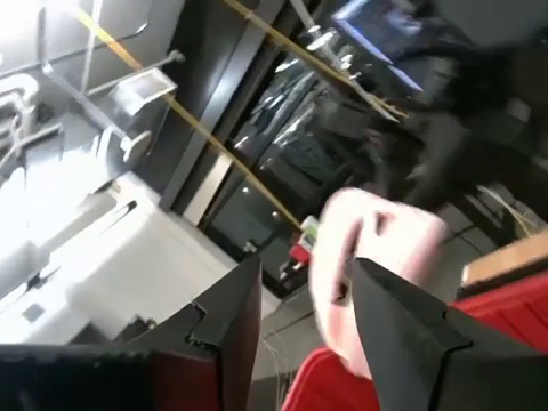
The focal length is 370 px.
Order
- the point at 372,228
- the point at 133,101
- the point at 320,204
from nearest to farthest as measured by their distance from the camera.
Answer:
the point at 372,228, the point at 133,101, the point at 320,204

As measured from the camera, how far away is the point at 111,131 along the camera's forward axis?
320.4 cm

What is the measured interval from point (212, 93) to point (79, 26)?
1414 mm

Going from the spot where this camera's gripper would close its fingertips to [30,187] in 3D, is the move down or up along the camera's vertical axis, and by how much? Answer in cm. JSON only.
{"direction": "up", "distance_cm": 15.3}

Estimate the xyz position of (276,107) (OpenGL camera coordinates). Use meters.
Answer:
(0.028, 1.014, -3.852)

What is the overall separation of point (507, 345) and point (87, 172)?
3751 mm

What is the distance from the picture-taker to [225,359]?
0.197 ft

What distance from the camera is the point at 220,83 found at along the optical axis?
3705 mm

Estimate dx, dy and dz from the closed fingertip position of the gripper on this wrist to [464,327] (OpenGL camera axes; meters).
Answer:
(0.022, 0.000, 0.047)

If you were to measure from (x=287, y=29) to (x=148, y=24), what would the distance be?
1.227m

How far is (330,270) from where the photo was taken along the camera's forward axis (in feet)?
0.810

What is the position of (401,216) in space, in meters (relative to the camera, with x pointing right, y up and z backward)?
(0.082, -0.007, -0.237)

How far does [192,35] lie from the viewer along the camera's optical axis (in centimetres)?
357.9

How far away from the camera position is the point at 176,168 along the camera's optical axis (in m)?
4.479

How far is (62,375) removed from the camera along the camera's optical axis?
3.4 centimetres

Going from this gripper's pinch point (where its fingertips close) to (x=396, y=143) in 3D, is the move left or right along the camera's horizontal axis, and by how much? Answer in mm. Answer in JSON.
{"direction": "right", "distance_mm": 86}

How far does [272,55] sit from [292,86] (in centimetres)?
37.9

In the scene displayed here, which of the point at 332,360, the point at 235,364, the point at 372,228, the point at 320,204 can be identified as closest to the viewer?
the point at 235,364

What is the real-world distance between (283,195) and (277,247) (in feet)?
2.573

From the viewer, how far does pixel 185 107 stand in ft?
13.151

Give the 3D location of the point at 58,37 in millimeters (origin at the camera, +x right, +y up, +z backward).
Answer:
(-1465, 1145, -2502)

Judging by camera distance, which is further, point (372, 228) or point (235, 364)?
point (372, 228)

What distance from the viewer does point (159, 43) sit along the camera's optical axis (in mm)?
3606

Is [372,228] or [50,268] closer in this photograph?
[372,228]

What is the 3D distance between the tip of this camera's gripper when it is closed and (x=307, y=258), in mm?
2628

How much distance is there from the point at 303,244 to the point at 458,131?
242.4 cm

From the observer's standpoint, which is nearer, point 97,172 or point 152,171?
point 97,172
